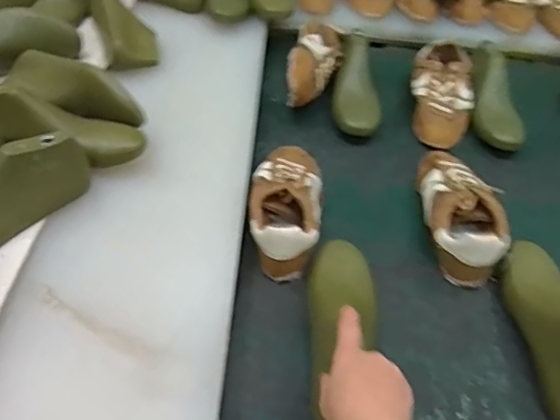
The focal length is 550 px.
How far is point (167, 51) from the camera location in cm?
89.8

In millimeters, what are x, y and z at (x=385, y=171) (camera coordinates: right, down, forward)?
(152, -55, 811)

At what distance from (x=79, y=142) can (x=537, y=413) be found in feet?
1.901

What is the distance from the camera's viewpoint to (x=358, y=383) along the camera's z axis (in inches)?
17.24

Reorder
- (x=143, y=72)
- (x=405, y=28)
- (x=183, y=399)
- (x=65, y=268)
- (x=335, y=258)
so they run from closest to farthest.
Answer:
(x=183, y=399)
(x=65, y=268)
(x=335, y=258)
(x=143, y=72)
(x=405, y=28)

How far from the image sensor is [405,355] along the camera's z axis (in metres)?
0.613

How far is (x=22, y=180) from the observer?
0.586 meters

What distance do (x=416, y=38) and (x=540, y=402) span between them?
0.636 metres

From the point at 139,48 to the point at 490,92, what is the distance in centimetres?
55.9

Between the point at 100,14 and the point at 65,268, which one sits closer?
the point at 65,268

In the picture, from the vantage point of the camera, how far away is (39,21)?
2.583 ft

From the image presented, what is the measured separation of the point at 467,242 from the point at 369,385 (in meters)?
0.284

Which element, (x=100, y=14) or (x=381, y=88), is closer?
(x=100, y=14)

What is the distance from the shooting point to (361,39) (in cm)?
92.4

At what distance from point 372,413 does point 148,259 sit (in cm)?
31.3

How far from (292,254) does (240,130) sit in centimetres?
24.0

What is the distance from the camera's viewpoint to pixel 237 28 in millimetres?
988

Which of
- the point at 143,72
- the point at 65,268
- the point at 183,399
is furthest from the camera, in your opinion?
the point at 143,72

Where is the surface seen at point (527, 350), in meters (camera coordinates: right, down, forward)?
(0.281, 0.161, 0.638)

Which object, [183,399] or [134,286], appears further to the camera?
[134,286]

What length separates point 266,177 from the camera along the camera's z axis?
0.708m

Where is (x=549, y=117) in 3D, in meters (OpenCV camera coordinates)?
(0.448, -0.154, 0.952)

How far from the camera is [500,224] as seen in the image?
0.687 metres
